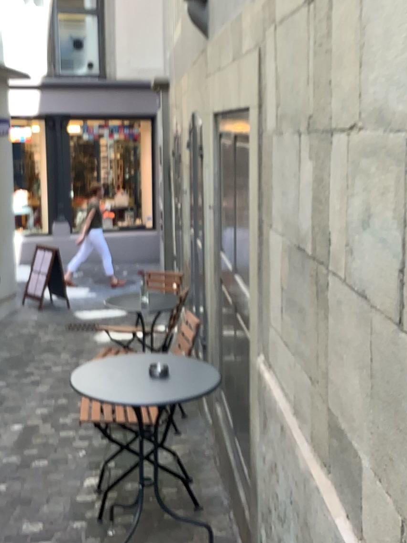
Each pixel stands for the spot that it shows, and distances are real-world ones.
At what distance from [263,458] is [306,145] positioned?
3.82 ft

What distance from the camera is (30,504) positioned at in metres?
3.74

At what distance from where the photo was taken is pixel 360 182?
1.41 m

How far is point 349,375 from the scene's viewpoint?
5.03 feet

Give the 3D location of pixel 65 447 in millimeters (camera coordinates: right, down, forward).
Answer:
(-802, 1020, 4555)

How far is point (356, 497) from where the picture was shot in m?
1.50

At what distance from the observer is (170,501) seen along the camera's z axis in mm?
3654

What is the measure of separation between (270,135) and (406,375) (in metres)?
1.27

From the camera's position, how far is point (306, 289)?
1.90 metres

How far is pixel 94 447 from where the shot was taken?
4543 mm

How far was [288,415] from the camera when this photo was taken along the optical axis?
7.03 feet

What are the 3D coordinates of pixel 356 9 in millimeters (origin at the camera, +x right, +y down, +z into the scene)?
(278, -476, 1369)

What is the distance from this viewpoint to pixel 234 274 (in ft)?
12.2

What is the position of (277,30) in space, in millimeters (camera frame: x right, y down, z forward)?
(211, -683, 2143)
